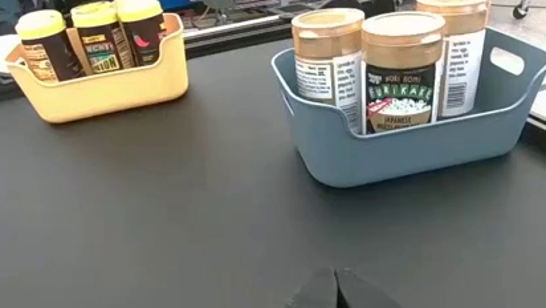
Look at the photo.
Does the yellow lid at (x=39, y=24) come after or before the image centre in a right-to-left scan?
After.
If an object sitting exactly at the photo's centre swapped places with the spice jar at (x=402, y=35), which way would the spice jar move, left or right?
Left.
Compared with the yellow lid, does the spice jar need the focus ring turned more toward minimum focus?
Yes.
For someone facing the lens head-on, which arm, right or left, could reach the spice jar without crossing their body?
Left.
